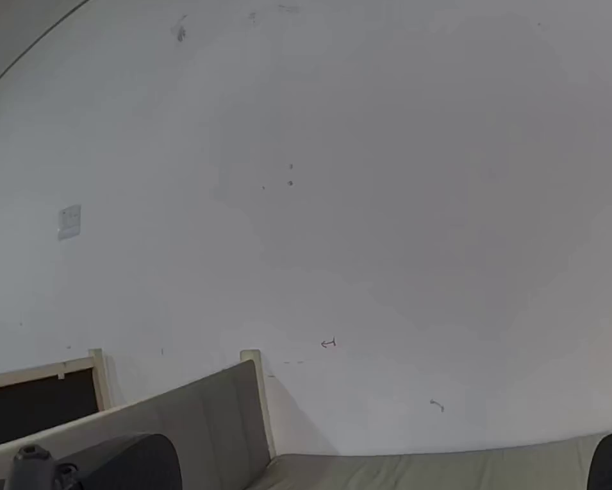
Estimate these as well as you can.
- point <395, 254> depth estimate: 1.10 meters
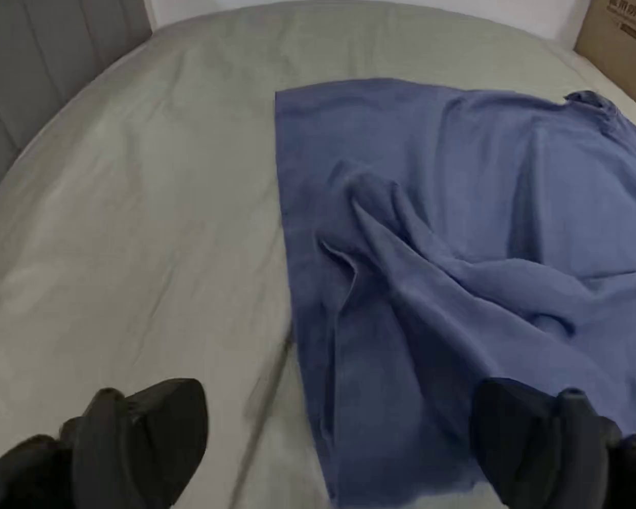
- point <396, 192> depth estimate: 0.17 meters
